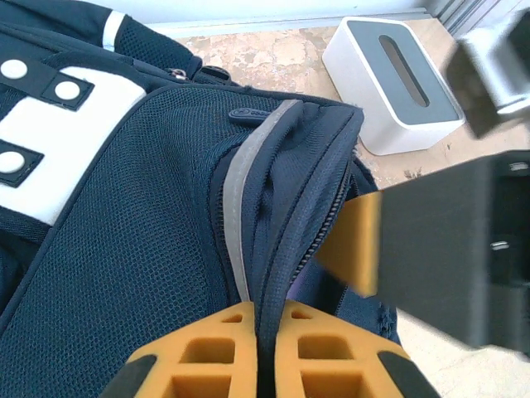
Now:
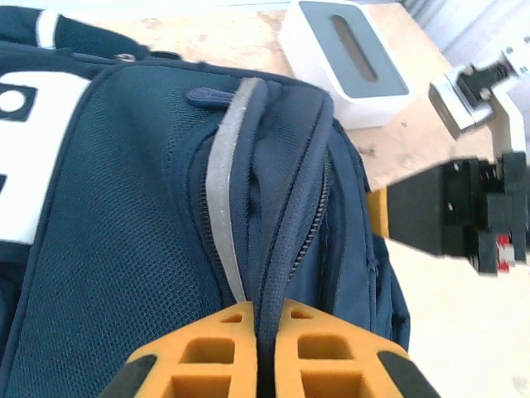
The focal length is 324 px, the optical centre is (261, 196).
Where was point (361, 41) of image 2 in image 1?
[410, 62]
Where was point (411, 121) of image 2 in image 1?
[457, 144]
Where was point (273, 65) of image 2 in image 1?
[317, 84]
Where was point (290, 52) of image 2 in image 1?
[335, 72]
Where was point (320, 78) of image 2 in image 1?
[366, 100]
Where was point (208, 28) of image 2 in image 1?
[254, 46]
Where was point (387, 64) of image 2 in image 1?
[436, 86]
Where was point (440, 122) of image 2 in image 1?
[483, 144]
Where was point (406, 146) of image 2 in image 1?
hidden
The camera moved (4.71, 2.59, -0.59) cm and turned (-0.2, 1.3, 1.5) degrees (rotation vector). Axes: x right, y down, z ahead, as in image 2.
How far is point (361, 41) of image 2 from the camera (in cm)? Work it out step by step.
Match in image 1: (410, 62)
Lens distortion: small
Corrected for the turn = (410, 62) rotated by (0.2, -1.3, -1.5) degrees = (398, 58)
Shift in x = 398 - 361 = 37 px
Pixels from centre = 398 - 261 = 137 px
Depth = (focal length * move right - pixels from centre * move ahead) / shift = (324 * 4.71 - 137 * (-0.59)) / 37 = (1526.04 - (-80.83)) / 37 = 1606.87 / 37 = 43.4 cm
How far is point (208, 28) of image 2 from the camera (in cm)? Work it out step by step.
Match in image 1: (254, 46)
Lens distortion: small
Corrected for the turn = (254, 46) rotated by (0.2, -1.3, -1.5) degrees = (243, 45)
Shift in x = 243 - 208 = 35 px
Pixels from centre = 243 - 261 = -18 px
Depth = (focal length * move right - pixels from centre * move ahead) / shift = (324 * 4.71 - (-18) * (-0.59)) / 35 = (1526.04 - 10.62) / 35 = 1515.42 / 35 = 43.3 cm
